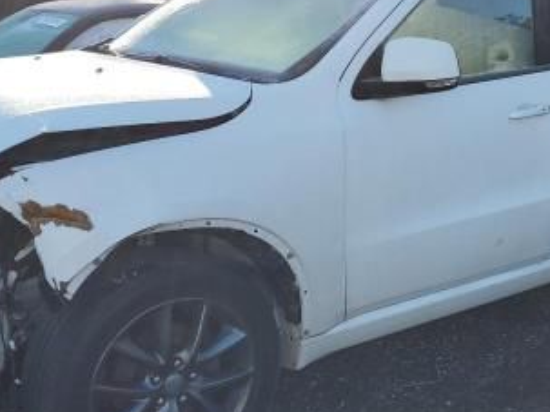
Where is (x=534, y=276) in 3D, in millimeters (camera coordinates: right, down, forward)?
(1117, 305, 3894)

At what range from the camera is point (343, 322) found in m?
3.34

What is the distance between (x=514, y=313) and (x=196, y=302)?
2190mm

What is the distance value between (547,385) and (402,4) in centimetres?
173

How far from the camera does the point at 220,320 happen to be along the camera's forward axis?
302 cm

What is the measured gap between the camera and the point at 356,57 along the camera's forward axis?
319 centimetres

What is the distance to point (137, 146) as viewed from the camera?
110 inches

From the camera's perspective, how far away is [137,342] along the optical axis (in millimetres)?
2892

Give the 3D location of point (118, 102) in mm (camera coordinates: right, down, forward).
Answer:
(-471, -314, 2824)

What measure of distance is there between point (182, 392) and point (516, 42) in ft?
6.28

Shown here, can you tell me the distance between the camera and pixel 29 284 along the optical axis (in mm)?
3027

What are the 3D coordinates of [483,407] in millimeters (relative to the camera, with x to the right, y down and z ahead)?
(845, 815, 3676)

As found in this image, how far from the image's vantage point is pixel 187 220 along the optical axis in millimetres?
2818

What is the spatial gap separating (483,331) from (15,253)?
2.35 m

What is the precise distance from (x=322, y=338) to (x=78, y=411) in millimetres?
921

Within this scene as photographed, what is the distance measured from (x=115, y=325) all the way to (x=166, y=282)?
0.20 metres

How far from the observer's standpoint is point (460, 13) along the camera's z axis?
3500mm

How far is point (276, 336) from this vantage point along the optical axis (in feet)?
10.3
